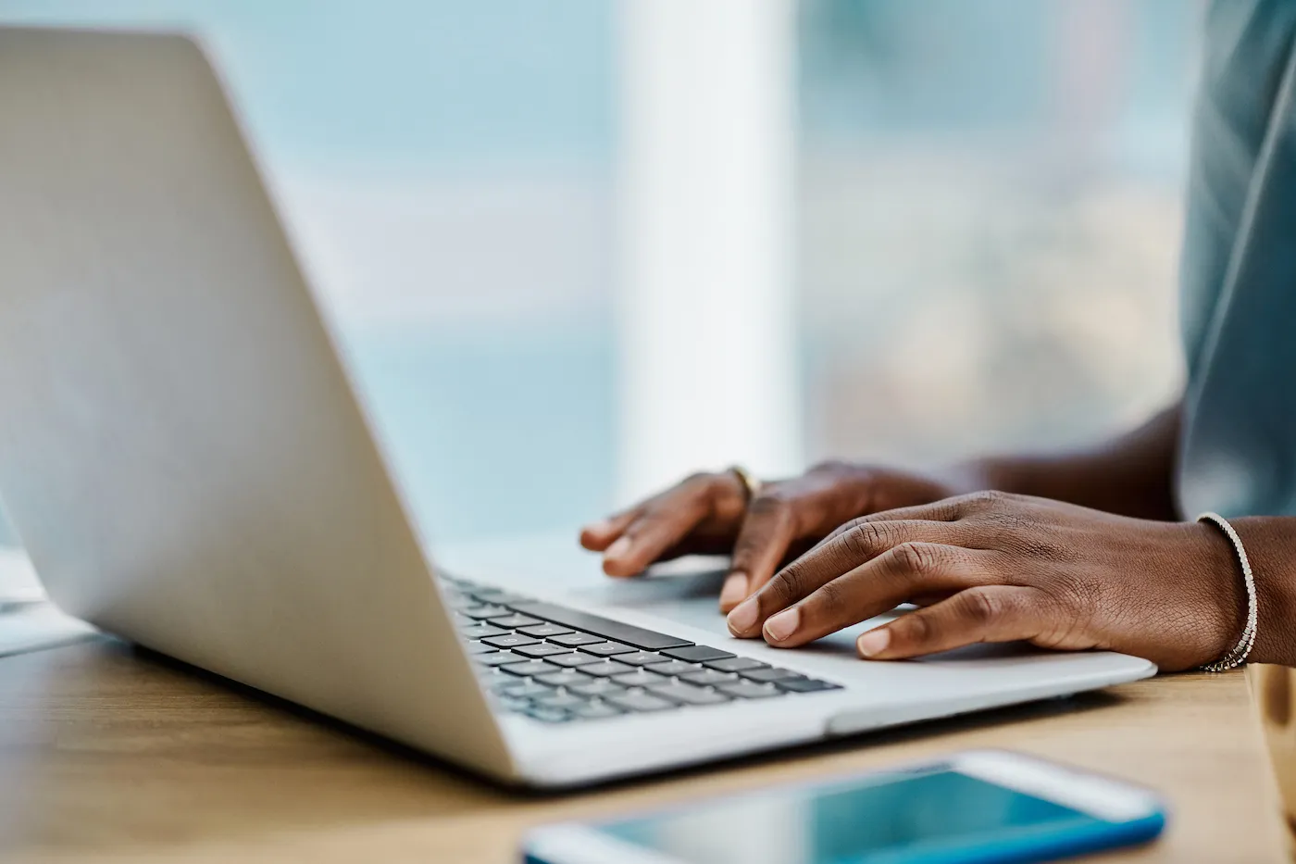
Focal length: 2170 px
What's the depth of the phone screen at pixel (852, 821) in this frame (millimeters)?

496

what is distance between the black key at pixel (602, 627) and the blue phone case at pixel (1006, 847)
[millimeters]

221

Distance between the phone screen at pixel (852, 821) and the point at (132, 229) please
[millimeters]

236

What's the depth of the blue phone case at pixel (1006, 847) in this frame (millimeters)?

481

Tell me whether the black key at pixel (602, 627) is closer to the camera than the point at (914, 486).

yes

